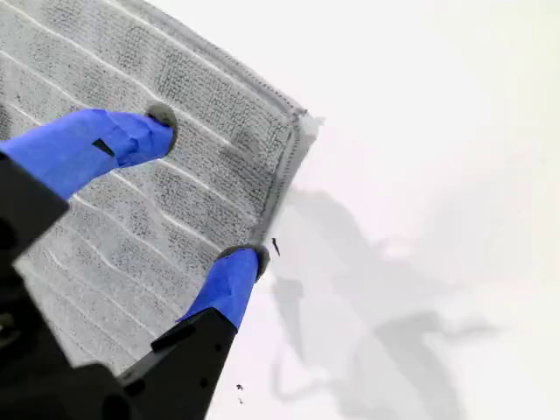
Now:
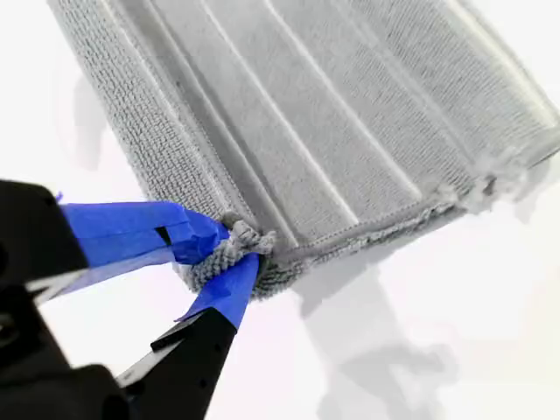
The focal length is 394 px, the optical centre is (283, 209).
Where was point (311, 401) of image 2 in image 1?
out of view
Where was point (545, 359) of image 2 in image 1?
out of view
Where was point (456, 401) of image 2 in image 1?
out of view
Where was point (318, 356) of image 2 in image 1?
out of view
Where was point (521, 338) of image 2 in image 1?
out of view
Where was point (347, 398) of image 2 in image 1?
out of view
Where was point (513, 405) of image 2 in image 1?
out of view
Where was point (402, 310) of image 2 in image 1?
out of view
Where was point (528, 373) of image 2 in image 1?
out of view
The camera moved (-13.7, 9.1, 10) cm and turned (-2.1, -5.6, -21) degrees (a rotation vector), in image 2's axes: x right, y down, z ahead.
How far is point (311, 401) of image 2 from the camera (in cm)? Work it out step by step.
Same point in image 1: out of view, so can't triangulate
Depth by eye ≈ 19.0 cm
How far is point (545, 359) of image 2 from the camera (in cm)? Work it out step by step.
Same point in image 1: out of view, so can't triangulate
Depth by eye ≈ 14.8 cm
